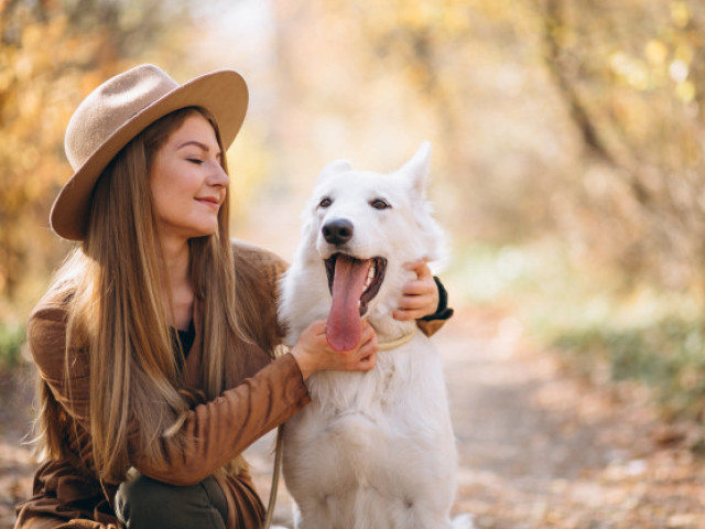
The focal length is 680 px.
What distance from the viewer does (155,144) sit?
2525 mm

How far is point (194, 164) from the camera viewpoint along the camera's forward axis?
2578 mm

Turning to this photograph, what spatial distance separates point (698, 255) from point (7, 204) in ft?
22.2

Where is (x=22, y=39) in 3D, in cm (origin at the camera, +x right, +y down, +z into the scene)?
(-270, -184, 552)

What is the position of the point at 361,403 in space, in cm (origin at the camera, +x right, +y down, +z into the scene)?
(4, 54, 262)

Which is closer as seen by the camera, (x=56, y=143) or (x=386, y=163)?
(x=56, y=143)

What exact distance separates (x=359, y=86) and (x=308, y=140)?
21.8 feet

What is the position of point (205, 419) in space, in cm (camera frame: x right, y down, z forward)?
(-51, 54, 236)

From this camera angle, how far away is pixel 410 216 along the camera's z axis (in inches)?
115

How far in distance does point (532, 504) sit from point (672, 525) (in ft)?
2.99

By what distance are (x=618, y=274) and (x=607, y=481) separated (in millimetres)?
5194

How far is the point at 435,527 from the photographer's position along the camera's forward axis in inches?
102

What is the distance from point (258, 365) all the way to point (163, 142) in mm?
945

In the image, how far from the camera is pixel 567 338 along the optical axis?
26.7 feet

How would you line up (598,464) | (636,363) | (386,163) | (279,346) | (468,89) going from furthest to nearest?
(386,163)
(468,89)
(636,363)
(598,464)
(279,346)

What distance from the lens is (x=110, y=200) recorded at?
2496mm

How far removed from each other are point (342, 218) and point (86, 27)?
560 cm

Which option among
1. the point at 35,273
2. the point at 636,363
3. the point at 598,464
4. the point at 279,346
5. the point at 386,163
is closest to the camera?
the point at 279,346

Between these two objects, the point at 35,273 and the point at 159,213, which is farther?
the point at 35,273

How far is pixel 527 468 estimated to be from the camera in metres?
5.41

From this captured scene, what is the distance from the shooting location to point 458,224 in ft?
49.5

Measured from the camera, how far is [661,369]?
6.03 meters

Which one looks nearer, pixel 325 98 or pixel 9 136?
pixel 9 136
